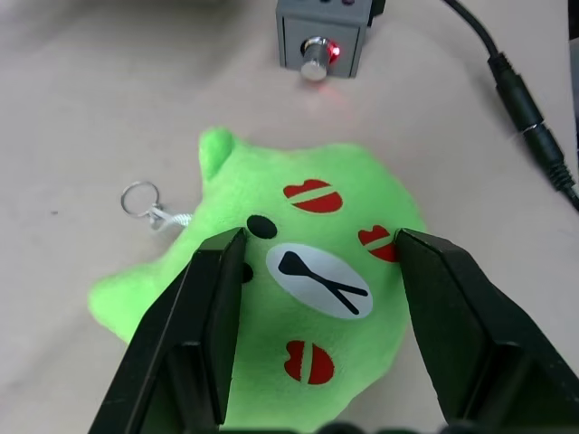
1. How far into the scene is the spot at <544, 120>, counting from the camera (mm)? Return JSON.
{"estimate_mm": 161}
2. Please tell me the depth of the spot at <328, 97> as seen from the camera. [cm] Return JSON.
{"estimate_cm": 16.4}
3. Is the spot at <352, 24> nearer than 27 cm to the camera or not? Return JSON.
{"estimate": true}
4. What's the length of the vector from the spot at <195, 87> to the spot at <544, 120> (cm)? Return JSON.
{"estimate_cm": 16.3}
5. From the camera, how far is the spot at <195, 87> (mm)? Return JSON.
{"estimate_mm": 168}
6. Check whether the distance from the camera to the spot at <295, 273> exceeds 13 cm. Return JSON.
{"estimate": false}
